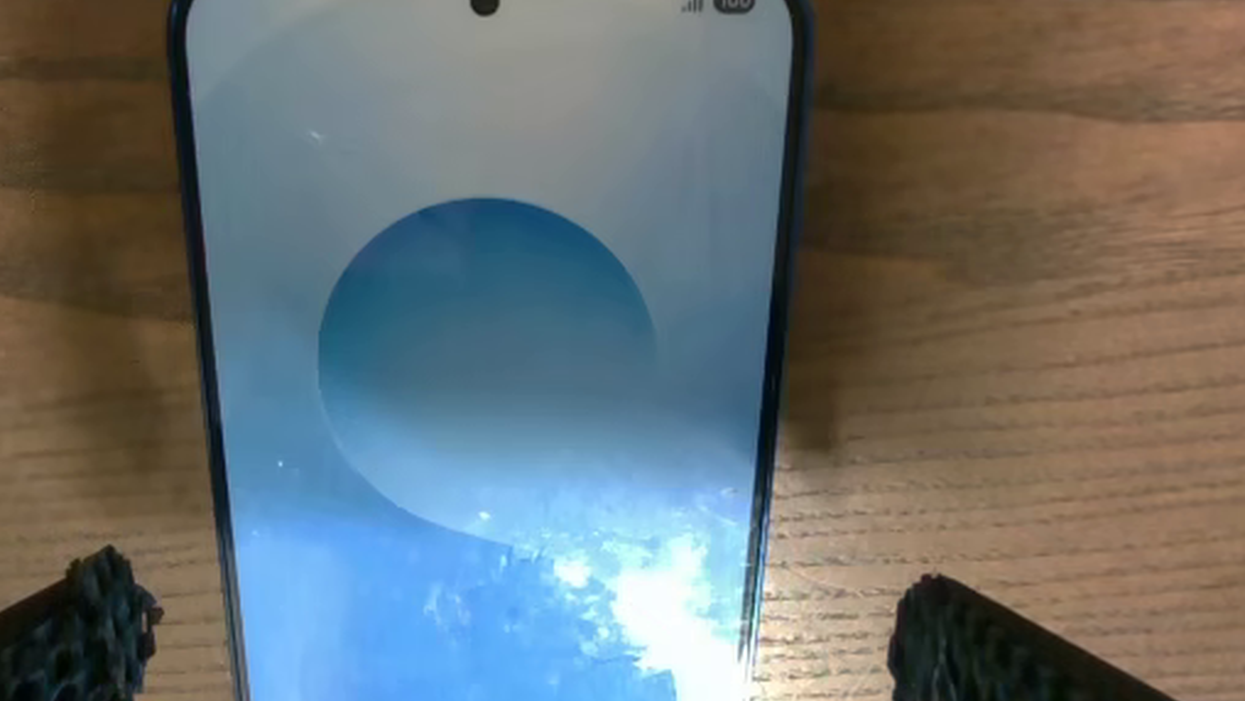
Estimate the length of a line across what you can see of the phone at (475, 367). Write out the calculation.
Real size ≈ 7.4 cm
Edges: (202, 367), (780, 367)
Size in the image = 780 − 202 = 578 px
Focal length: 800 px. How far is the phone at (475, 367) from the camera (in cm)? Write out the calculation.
Depth = focal length × real size / size in the image = 800 × 7.4 / 578 = 10.2 cm
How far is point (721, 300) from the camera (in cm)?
9.9
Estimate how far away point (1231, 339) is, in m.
0.108
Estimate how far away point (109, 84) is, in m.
0.102
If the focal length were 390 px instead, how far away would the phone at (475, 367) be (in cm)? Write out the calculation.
Depth = focal length × real size / size in the image = 390 × 7.4 / 578 = 5.0 cm
